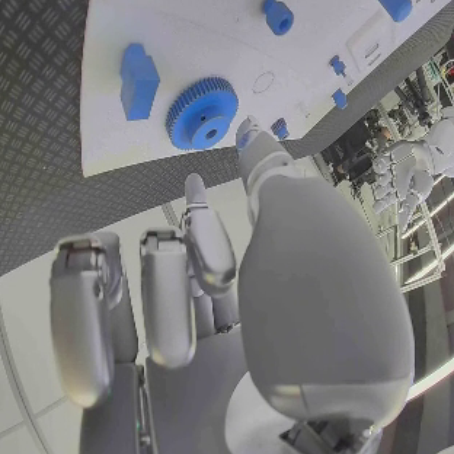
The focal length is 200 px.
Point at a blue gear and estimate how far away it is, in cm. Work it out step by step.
Pixel: (202, 114)
Endpoints: (184, 149), (219, 77)
Size in pixels = √((219 − 184)² + (149 − 77)²) = 80 px
Physical size ≈ 5.5 cm
Distance from the camera = focal length × physical size / size in pixels = 200 × 5.5 / 80 = 13.8 cm
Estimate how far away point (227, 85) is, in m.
0.138
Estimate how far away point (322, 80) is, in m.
0.228
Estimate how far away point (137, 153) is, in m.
0.149
